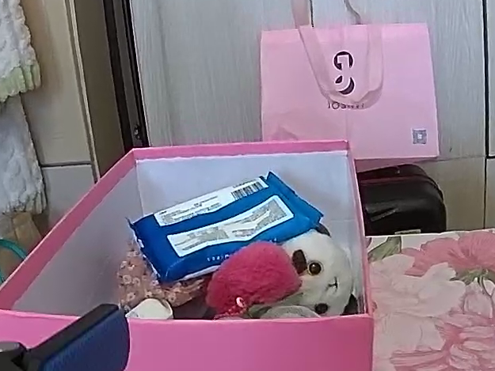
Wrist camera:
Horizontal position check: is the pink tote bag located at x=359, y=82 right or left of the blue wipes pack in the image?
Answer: Right.
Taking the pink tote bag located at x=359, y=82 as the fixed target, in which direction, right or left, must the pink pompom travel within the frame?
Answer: Right.
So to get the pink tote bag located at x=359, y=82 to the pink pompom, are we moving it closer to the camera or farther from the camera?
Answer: Closer.
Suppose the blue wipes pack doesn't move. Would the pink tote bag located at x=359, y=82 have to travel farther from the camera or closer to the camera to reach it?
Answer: Closer.
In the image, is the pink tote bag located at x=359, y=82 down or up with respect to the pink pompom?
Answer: Up.
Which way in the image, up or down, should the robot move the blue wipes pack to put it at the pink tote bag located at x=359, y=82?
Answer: Up.
